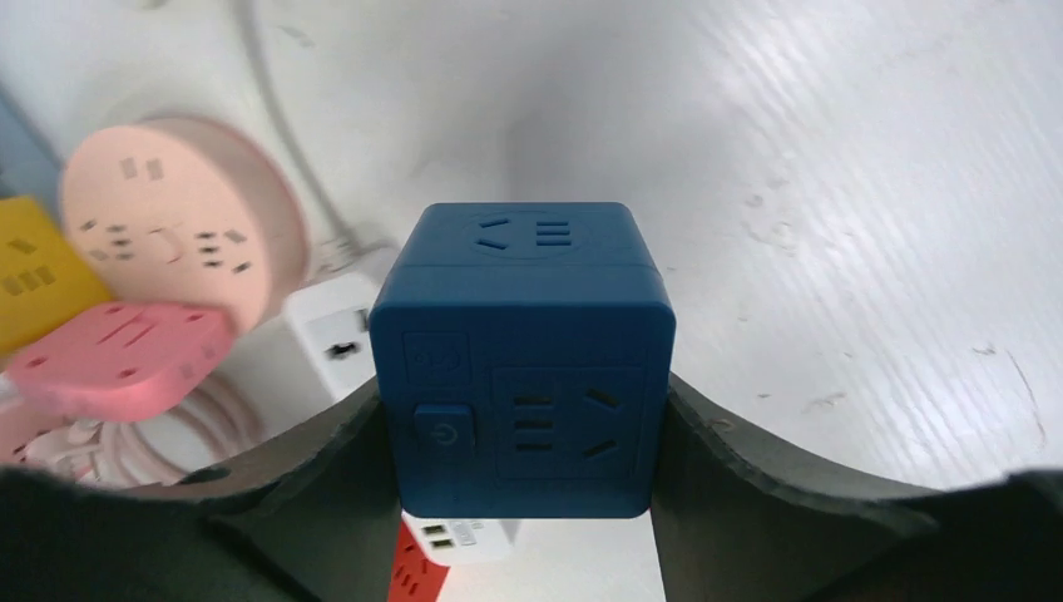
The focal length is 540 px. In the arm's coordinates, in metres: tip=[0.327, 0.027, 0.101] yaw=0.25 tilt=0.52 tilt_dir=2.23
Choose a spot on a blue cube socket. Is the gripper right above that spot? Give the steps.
Blue cube socket: at (522, 319)
Spot straight below the gripper: (525, 366)
Offset right in the picture ≈ 0.010 m
Offset up in the picture ≈ 0.034 m
Picture right, in the arm's axes = (cos(yaw), sin(yaw)) = (cos(0.25), sin(0.25)) = (0.969, 0.247)
Picture up, in the arm's axes = (-sin(yaw), cos(yaw)) = (-0.247, 0.969)
Move = offset right × picture right + offset up × picture up = 0.010 × (0.969, 0.247) + 0.034 × (-0.247, 0.969) = (0.001, 0.035) m
Goal = tip + move = (0.327, 0.027) + (0.001, 0.035) = (0.328, 0.062) m
Length of the move = √(0.001² + 0.035²) = 0.035 m
Lined up (within 0.02 m)? 0.035 ≥ 0.02, so no
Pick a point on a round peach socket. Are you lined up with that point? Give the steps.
Round peach socket: at (182, 220)
Spot straight below the gripper: (525, 366)
Offset right in the picture ≈ -0.158 m
Offset up in the picture ≈ 0.019 m
Picture right, in the arm's axes = (cos(yaw), sin(yaw)) = (cos(0.25), sin(0.25)) = (0.969, 0.247)
Picture up, in the arm's axes = (-sin(yaw), cos(yaw)) = (-0.247, 0.969)
Move = offset right × picture right + offset up × picture up = -0.158 × (0.969, 0.247) + 0.019 × (-0.247, 0.969) = (-0.158, -0.021) m
Goal = tip + move = (0.327, 0.027) + (-0.158, -0.021) = (0.169, 0.006) m
Length of the move = √((-0.158)² + (-0.021)²) = 0.159 m
Lined up (within 0.02 m)? 0.159 ≥ 0.02, so no
